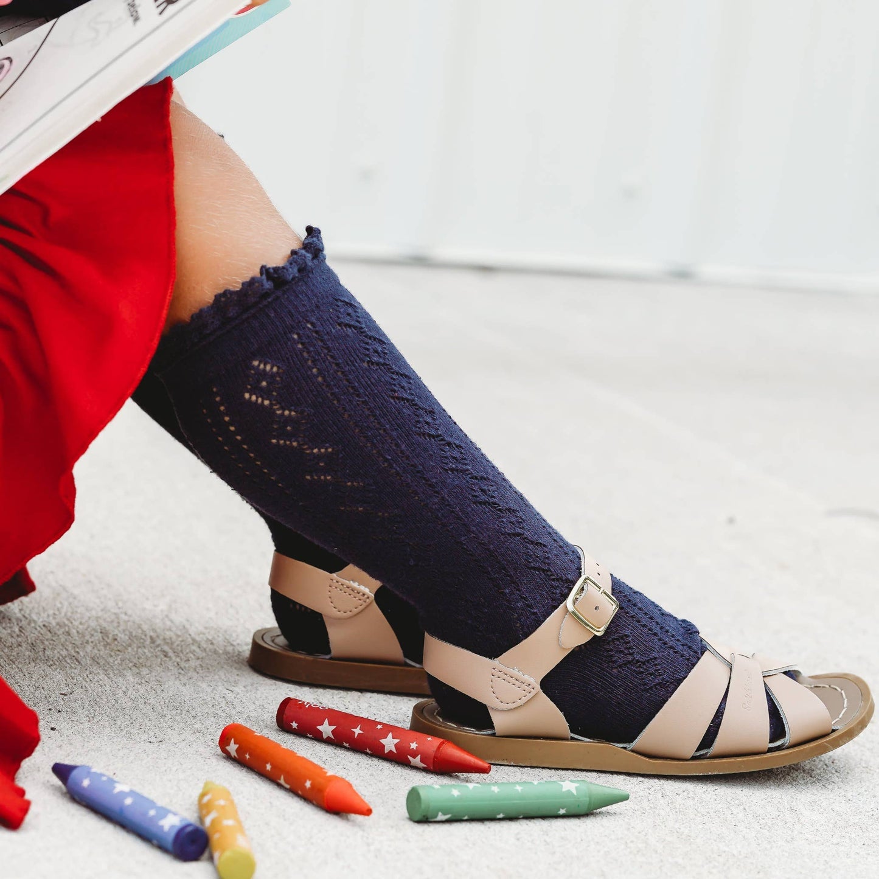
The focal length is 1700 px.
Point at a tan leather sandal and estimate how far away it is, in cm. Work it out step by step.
Location: (674, 722)
Opposite edges: (418, 704), (867, 722)
Apparent span = sqrt((867 - 418)^2 + (722 - 704)^2) = 449 px
Actual span: about 18.0 cm
Distance = focal length * actual span / apparent span = 1700 * 18.0 / 449 = 68.2 cm
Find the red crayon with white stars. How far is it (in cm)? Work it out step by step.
Location: (375, 738)
Opposite edges: (278, 711), (489, 769)
Apparent span = sqrt((489 - 278)^2 + (769 - 711)^2) = 219 px
Actual span: about 8.7 cm
Distance = focal length * actual span / apparent span = 1700 * 8.7 / 219 = 67.5 cm
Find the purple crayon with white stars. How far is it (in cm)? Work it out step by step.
Location: (132, 811)
Opposite edges: (52, 766), (203, 851)
Apparent span = sqrt((203 - 52)^2 + (851 - 766)^2) = 173 px
Actual span: about 6.0 cm
Distance = focal length * actual span / apparent span = 1700 * 6.0 / 173 = 59.0 cm
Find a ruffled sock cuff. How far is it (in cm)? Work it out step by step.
Location: (238, 302)
Opposite edges: (150, 365), (323, 242)
Apparent span = sqrt((323 - 150)^2 + (365 - 242)^2) = 212 px
Actual span: about 7.8 cm
Distance = focal length * actual span / apparent span = 1700 * 7.8 / 212 = 62.5 cm
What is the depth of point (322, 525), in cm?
65.0
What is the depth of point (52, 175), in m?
0.605
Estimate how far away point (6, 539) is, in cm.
62.1
